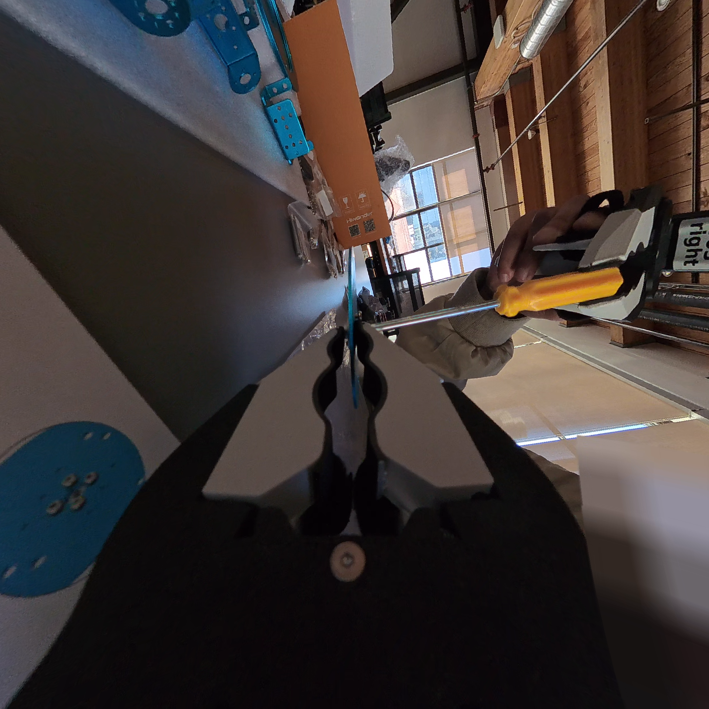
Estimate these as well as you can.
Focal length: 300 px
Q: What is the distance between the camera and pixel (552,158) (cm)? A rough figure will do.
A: ~406 centimetres.
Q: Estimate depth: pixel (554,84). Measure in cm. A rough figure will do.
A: ~381 centimetres.
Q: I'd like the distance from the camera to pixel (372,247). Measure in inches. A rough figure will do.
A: ~101 inches.
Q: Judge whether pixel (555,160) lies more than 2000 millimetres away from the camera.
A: Yes.
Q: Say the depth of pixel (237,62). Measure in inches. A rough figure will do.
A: ~8 inches.
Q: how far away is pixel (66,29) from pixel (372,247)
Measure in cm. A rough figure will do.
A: ~263 centimetres.
